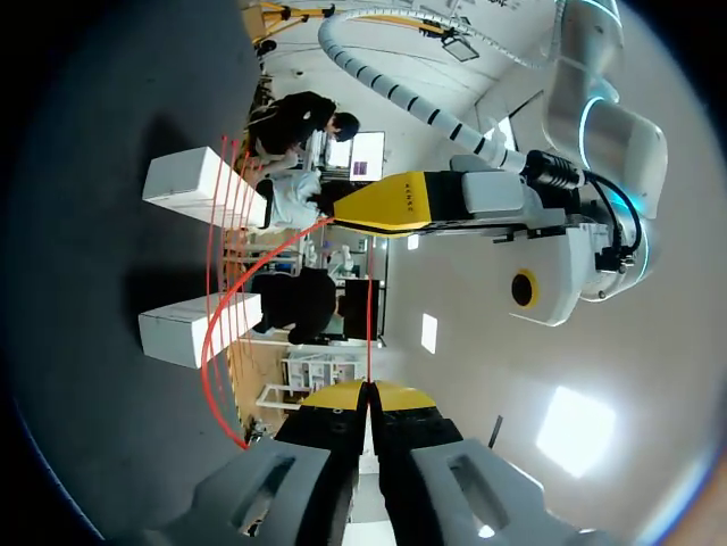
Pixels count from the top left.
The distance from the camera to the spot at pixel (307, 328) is 1.68 m.
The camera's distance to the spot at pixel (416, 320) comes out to 4.60 m.
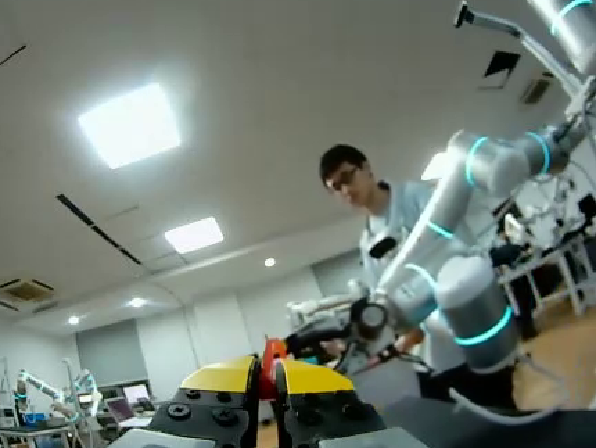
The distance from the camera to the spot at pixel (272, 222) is 3.80 m.
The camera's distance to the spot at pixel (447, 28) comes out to 1.86 m.
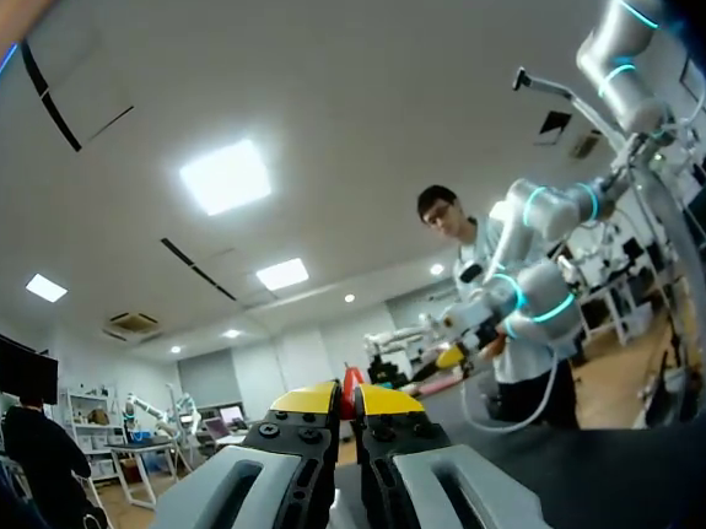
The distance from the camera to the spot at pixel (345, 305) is 5.03 m.
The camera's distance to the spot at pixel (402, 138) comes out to 2.07 m.
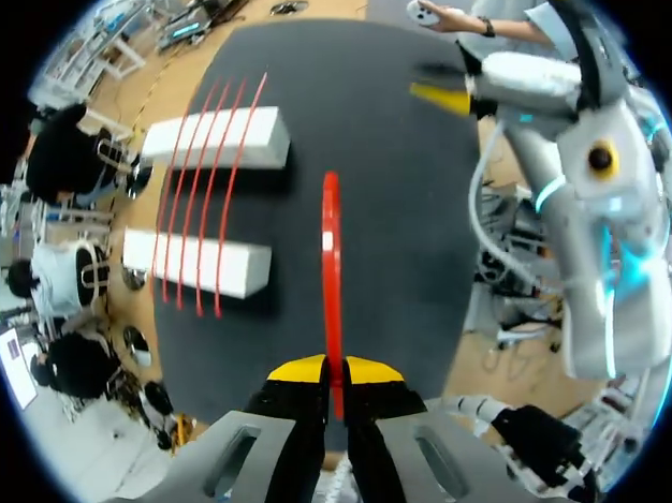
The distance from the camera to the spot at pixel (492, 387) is 1.19 m.
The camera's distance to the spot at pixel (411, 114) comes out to 0.40 m.
